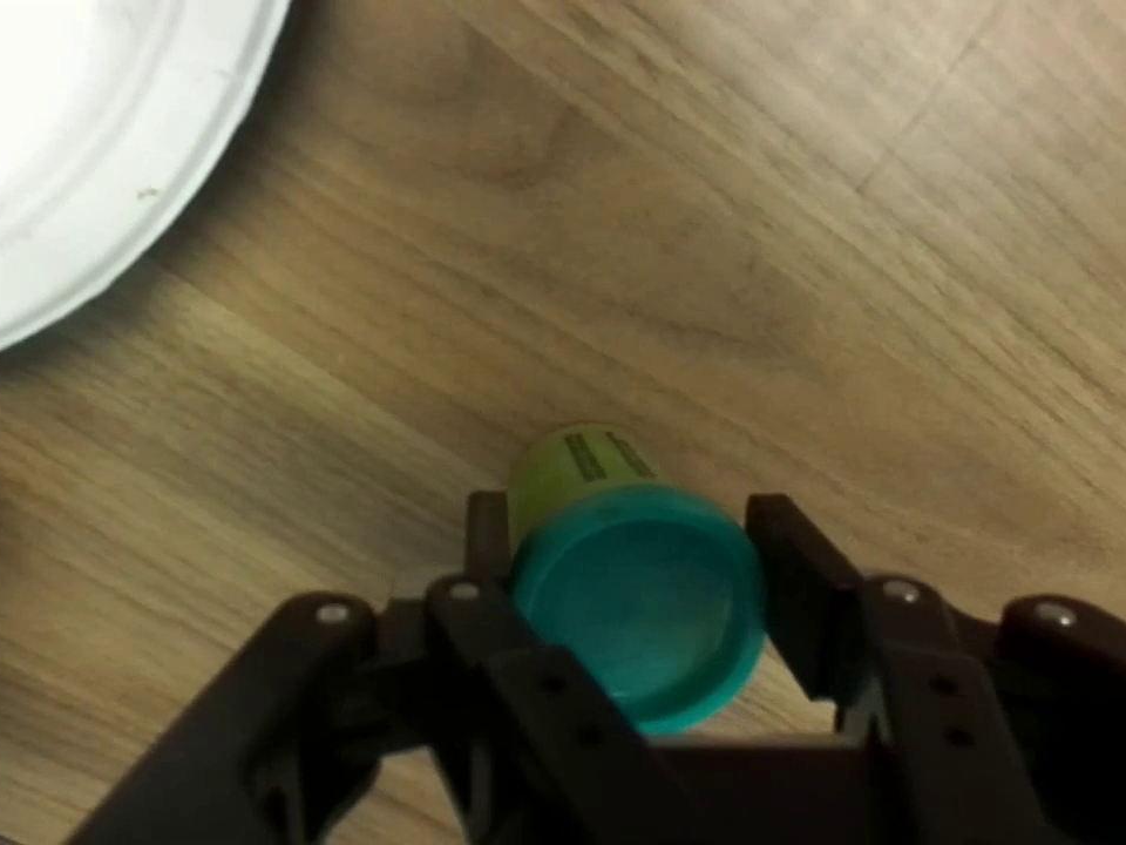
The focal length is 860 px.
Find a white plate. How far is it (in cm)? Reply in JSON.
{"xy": [81, 95], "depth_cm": 16.6}
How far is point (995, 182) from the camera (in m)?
0.179
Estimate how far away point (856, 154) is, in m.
0.177
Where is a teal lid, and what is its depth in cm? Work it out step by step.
Pixel: (639, 573)
Edge pixels: (563, 509), (745, 680)
Size in pixels = sqrt((745 - 563)^2 + (680 - 509)^2) = 250 px
Physical size: about 4.6 cm
Depth = focal length * physical size / size in pixels = 860 * 4.6 / 250 = 15.8 cm
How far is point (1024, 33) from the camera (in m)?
0.169
